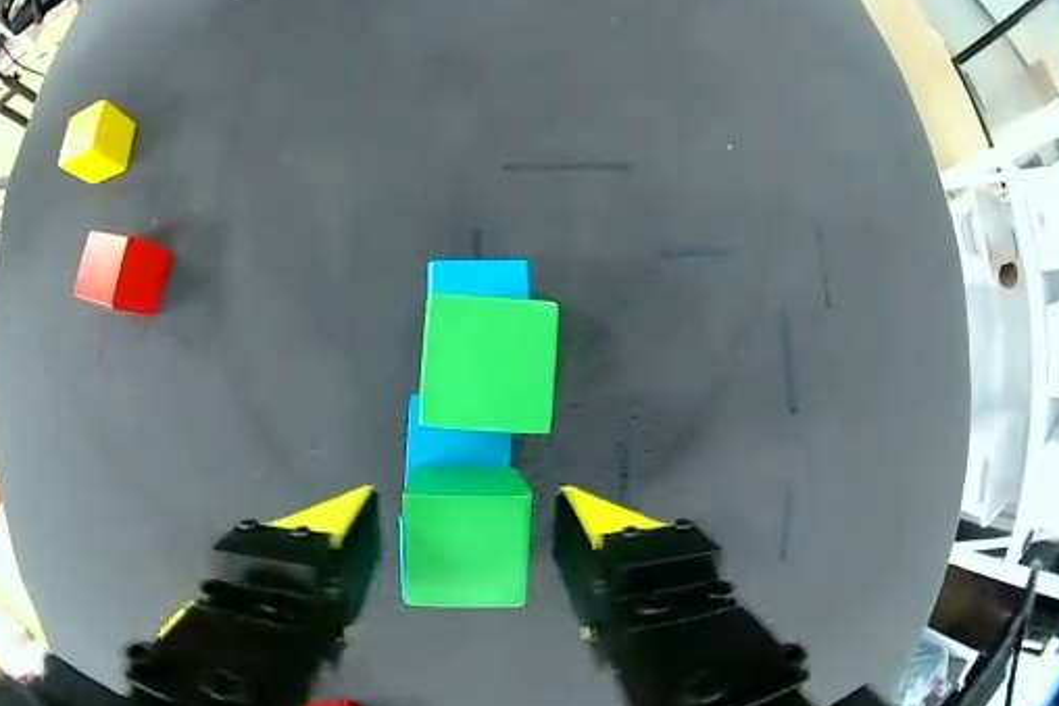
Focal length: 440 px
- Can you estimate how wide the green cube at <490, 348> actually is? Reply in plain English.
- Around 3.0 centimetres across.
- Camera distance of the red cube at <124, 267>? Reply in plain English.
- The red cube at <124, 267> sits about 12.7 centimetres away.
